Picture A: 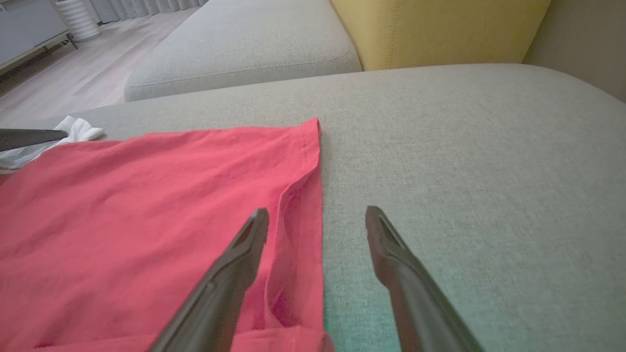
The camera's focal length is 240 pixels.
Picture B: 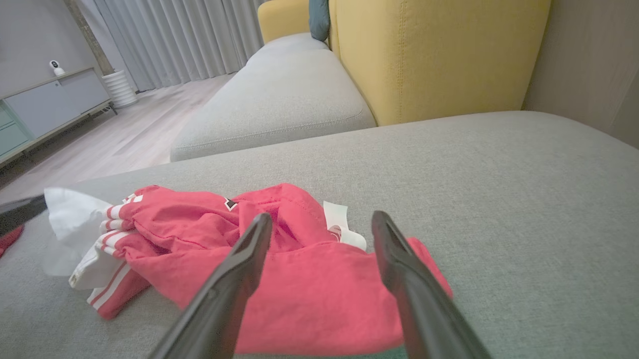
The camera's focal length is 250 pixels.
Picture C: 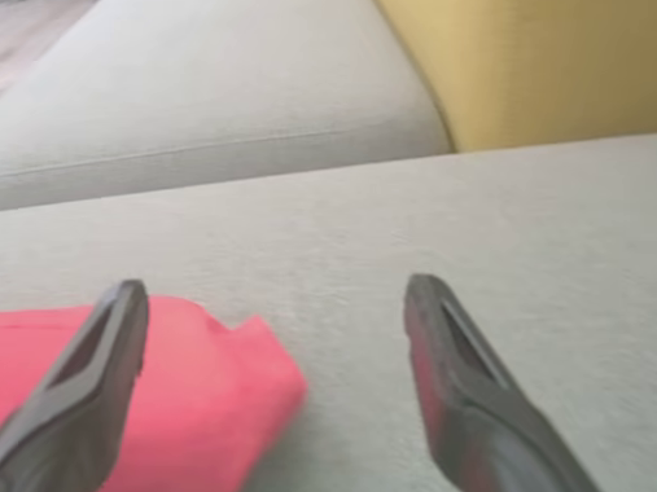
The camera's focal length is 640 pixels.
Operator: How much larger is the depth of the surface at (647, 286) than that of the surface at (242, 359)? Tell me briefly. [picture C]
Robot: Looks like 8.0 cm.
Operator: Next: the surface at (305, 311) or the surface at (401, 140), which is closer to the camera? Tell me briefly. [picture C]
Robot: The surface at (305, 311), it seems.
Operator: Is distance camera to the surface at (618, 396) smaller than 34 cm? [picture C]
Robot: yes
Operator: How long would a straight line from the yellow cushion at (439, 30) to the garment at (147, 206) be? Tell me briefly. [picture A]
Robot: roughly 51.8 cm
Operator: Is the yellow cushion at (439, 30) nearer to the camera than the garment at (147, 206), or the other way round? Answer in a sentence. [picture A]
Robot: The garment is nearer.
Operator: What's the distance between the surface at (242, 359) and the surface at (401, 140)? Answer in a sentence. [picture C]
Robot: I'd say 44.9 cm.
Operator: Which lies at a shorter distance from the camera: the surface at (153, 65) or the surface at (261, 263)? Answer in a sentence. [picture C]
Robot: That would be the surface at (261, 263).
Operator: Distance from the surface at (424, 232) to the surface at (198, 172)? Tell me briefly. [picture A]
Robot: Looks like 18.9 cm.
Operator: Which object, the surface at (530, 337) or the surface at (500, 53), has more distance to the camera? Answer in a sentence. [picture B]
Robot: The surface at (500, 53), it's more distant.
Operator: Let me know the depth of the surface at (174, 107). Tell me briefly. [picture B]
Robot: Depth: 249.3 cm.
